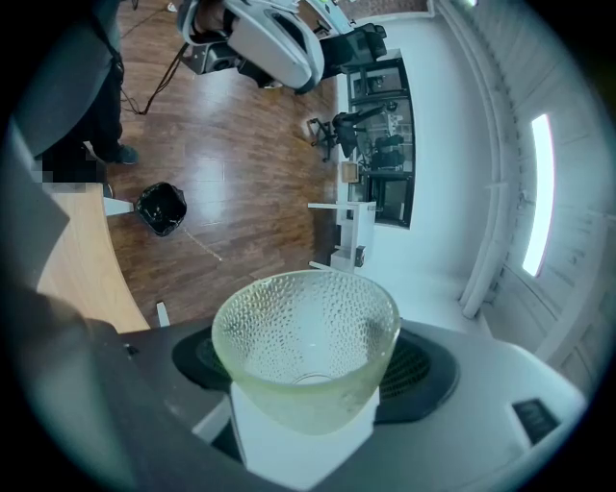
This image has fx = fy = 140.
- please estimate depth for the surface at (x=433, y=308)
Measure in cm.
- About 132.6 centimetres.
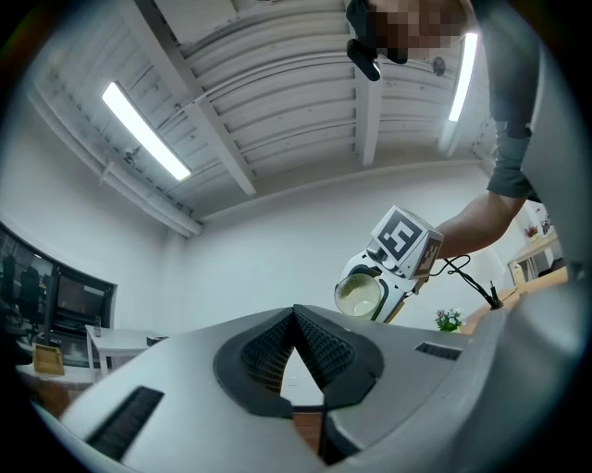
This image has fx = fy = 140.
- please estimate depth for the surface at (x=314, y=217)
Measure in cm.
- About 162.8 centimetres.
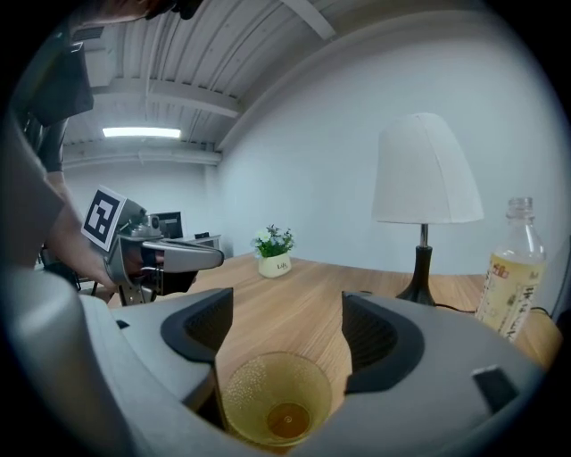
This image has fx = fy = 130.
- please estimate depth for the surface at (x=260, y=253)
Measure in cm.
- About 45.5 centimetres.
